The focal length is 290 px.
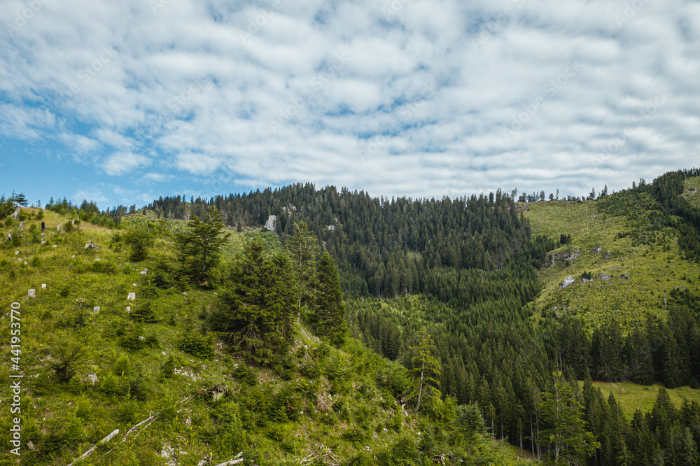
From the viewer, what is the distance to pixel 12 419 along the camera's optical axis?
444 inches

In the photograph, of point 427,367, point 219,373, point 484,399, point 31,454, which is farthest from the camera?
point 484,399

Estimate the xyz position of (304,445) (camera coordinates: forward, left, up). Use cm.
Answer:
(1892, 298, -1383)

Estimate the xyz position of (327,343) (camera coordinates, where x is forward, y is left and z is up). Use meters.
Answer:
(35.81, 2.80, -13.58)

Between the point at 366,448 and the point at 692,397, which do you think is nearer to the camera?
the point at 366,448

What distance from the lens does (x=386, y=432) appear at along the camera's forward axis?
1035 inches

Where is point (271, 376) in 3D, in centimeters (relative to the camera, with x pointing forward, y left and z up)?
(2312, 626, -1144)

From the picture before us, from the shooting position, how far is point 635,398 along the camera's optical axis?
7519cm

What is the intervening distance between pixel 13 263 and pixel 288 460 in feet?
79.7

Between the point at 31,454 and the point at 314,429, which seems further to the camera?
the point at 314,429

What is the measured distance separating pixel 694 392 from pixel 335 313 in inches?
3964

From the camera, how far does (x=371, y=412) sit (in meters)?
26.9

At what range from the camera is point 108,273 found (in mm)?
24750

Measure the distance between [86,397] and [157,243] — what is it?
24.4 m

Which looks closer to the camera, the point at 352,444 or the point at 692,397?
the point at 352,444

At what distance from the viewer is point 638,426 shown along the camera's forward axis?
54969 millimetres

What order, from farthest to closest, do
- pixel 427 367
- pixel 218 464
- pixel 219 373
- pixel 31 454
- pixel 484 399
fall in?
pixel 484 399
pixel 427 367
pixel 219 373
pixel 218 464
pixel 31 454

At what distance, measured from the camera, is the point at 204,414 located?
16.5m

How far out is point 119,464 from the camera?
11.7 meters

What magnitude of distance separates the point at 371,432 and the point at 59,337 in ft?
73.7

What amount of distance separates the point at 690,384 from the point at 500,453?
302 ft

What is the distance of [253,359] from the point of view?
2308 cm

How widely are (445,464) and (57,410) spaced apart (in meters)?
25.0
